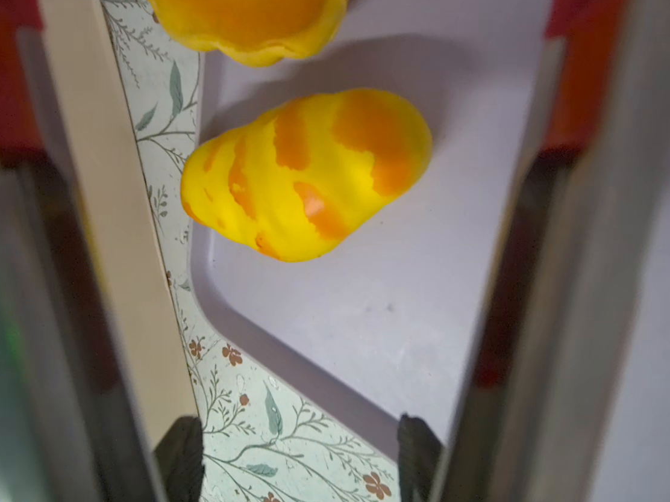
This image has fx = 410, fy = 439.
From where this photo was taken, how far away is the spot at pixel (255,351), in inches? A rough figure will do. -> 9
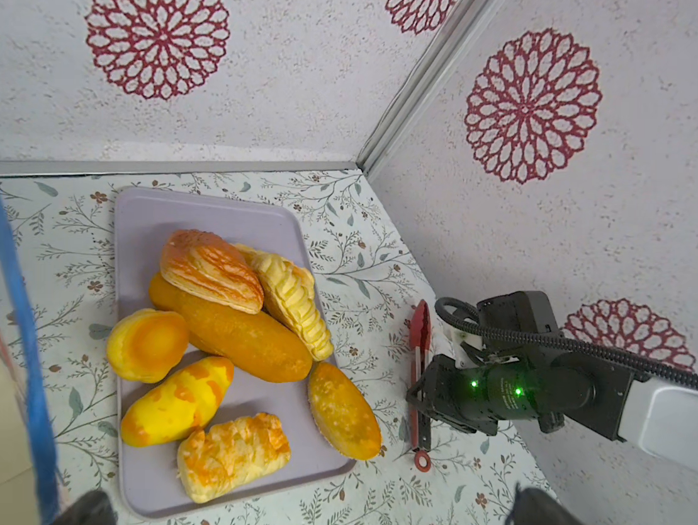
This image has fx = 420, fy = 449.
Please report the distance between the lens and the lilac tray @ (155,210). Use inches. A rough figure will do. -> 22
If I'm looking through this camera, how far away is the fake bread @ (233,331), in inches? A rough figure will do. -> 18
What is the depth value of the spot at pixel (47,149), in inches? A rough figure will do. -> 21
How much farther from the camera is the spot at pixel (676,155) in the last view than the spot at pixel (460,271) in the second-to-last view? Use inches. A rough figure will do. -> 15
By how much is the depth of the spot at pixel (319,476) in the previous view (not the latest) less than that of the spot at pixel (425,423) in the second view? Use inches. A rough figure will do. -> 13
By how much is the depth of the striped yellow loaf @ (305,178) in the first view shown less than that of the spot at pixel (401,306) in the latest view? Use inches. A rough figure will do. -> 22
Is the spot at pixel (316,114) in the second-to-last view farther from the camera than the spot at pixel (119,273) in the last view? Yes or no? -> no
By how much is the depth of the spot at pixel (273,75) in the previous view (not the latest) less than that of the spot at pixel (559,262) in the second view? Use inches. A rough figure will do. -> 20
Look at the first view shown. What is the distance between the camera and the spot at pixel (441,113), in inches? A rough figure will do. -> 6
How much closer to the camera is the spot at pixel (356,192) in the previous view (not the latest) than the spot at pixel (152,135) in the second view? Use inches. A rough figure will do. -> 18
